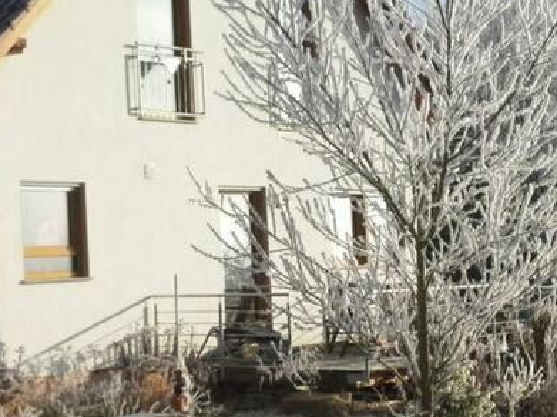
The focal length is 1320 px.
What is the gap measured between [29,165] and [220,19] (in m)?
4.24

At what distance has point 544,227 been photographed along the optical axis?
29.9 ft

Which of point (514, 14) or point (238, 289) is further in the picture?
point (238, 289)

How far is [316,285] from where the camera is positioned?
9.35m

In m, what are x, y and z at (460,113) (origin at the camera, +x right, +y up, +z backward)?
(1.18, 0.62, -8.67)

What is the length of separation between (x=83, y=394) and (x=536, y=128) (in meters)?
5.88

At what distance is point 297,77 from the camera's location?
8.95m

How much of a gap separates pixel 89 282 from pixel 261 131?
4.09m

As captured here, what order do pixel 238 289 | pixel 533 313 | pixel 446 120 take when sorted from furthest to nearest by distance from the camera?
pixel 238 289
pixel 533 313
pixel 446 120

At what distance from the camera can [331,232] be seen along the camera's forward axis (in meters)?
9.65

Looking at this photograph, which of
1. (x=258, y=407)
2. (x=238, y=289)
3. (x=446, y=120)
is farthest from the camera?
(x=238, y=289)

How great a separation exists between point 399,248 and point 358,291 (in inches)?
16.6

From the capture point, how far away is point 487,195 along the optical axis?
29.3 feet

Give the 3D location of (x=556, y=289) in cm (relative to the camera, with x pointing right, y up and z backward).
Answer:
(203, -59, -983)

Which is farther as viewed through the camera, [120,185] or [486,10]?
[120,185]

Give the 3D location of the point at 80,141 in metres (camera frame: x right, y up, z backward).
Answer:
(-2.40, 0.81, -15.87)

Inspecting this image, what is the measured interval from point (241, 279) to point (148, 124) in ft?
8.51

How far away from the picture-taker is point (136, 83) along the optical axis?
16822mm

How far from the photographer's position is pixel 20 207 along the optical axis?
1499 centimetres

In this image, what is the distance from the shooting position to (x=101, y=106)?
16.2 m

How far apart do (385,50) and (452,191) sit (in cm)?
114

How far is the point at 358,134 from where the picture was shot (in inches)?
346

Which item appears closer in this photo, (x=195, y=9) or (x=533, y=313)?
(x=533, y=313)
